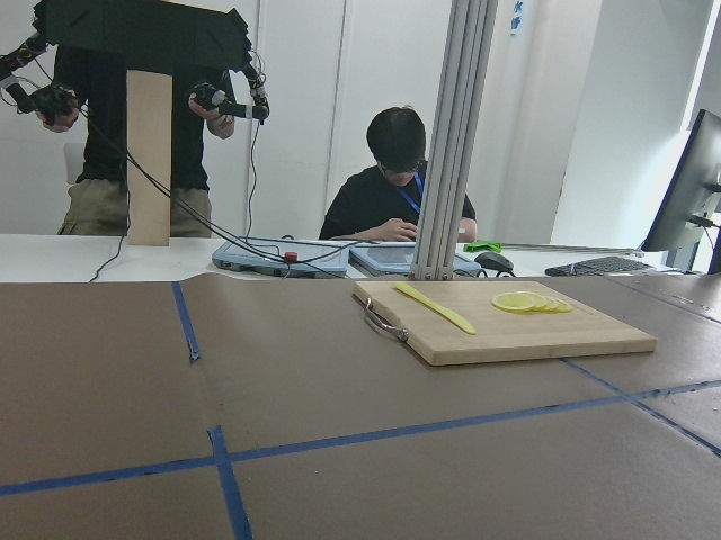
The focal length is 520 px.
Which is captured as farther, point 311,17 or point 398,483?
point 311,17

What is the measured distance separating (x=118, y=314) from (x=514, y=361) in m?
0.446

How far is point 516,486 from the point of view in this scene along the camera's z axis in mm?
374

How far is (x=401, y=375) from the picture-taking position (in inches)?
20.51

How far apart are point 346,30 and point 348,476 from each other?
102.22 inches

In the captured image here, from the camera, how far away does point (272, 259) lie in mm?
1133

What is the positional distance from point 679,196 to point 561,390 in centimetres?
85.8

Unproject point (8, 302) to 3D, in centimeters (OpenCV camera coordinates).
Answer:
(-39.6, 3.3, 58.6)

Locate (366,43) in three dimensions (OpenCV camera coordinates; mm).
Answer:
(28, -1163, 2648)

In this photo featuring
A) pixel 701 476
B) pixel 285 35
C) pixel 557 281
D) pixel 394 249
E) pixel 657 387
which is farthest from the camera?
pixel 285 35

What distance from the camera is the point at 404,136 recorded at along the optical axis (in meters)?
1.749

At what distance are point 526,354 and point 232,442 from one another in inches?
13.67

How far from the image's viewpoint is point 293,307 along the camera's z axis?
67.2 cm

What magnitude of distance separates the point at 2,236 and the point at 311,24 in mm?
1819

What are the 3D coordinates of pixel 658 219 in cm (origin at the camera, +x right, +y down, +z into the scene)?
(65.4, -11.7, 115.1)

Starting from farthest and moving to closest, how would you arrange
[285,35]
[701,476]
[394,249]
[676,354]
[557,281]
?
[285,35] > [394,249] > [557,281] > [676,354] > [701,476]

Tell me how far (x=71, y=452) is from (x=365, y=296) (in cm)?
41.5

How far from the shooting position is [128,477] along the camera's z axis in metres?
0.338

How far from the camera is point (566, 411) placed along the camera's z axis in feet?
1.602

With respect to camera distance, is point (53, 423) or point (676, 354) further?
point (676, 354)

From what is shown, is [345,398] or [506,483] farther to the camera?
[345,398]

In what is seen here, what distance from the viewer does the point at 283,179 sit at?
2.675 metres

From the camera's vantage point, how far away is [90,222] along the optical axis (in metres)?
1.469
